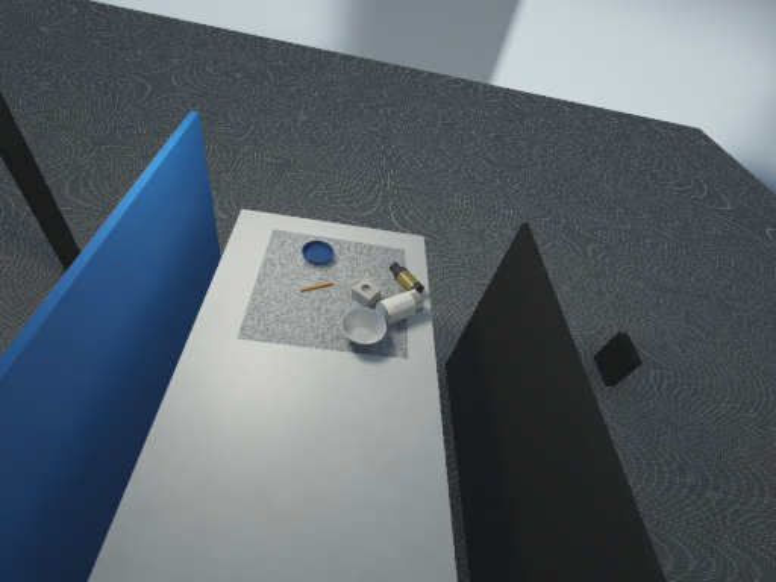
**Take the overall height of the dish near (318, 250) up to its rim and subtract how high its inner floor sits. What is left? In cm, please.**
2 cm

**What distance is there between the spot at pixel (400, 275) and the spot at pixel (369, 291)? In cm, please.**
11 cm

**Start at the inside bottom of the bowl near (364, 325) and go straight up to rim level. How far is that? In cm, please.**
4 cm

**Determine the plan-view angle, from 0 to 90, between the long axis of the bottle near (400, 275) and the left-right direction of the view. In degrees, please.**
53°

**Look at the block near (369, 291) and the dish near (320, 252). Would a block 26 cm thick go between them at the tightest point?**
No

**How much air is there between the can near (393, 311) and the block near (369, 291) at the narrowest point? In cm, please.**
2 cm

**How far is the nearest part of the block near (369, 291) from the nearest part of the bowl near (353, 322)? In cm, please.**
4 cm

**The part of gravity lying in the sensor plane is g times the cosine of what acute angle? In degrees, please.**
46°

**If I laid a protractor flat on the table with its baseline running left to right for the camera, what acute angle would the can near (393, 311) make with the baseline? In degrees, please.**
32°

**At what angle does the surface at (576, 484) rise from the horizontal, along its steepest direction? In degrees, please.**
90°

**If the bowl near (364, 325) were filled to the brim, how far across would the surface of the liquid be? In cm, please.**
11 cm

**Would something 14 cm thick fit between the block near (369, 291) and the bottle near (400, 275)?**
No

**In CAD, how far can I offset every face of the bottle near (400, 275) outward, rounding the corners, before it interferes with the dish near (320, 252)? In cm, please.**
17 cm

